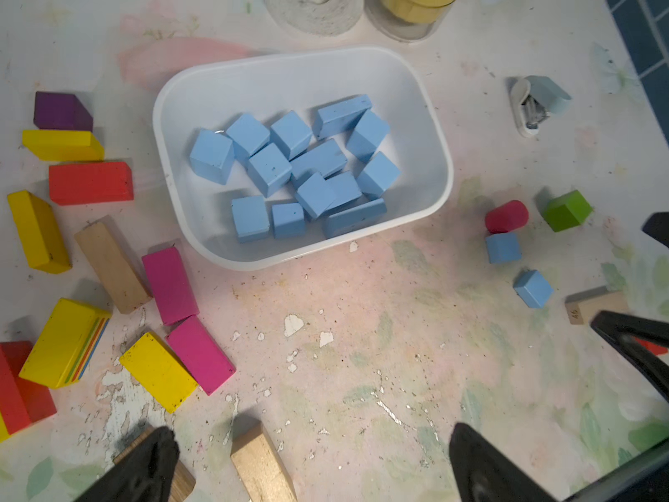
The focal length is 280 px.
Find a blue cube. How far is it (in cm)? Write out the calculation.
Position in the image: (533, 288)
Endpoints: (522, 299), (545, 279)
Size in the image = sqrt((545 - 522)^2 + (299 - 279)^2) = 30 px
Actual size ≈ 3.6 cm
Depth = focal length * actual size / size in the image = 280 * 3.6 / 30 = 33.6 cm
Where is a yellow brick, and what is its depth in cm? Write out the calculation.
Position in the image: (149, 359)
Endpoints: (134, 343), (186, 398)
Size in the image = sqrt((186 - 134)^2 + (398 - 343)^2) = 76 px
Actual size ≈ 6.0 cm
Depth = focal length * actual size / size in the image = 280 * 6.0 / 76 = 22.1 cm
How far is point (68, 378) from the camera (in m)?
0.213
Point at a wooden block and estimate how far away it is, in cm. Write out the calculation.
Position in the image: (107, 258)
Endpoints: (87, 226), (137, 307)
Size in the image = sqrt((137 - 87)^2 + (307 - 226)^2) = 95 px
Actual size ≈ 7.8 cm
Depth = focal length * actual size / size in the image = 280 * 7.8 / 95 = 23.0 cm
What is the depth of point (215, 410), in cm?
24.8
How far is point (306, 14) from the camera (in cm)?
32.8
